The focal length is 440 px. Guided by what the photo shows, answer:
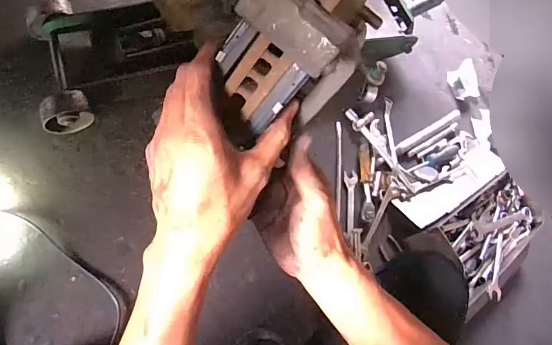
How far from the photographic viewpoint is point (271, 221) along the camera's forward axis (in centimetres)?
42.2

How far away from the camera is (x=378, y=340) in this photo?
40.0cm

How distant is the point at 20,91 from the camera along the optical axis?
0.69 m

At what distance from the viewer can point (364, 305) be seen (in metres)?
0.39

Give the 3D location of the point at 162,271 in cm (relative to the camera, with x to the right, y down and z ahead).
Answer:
(-8.0, 7.4, 31.1)

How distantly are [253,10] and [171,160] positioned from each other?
11.5cm

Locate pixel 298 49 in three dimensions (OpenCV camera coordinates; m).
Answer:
(0.015, -0.072, 0.256)

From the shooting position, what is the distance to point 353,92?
39.78 inches

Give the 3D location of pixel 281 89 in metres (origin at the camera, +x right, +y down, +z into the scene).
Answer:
(0.004, -0.054, 0.288)

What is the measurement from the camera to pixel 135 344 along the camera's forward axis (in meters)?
0.31

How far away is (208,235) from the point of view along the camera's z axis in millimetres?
302

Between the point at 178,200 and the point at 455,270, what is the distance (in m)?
0.78

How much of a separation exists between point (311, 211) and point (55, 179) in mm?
520

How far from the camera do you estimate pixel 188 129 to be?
0.931 feet

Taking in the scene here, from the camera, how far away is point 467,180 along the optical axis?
42.70 inches
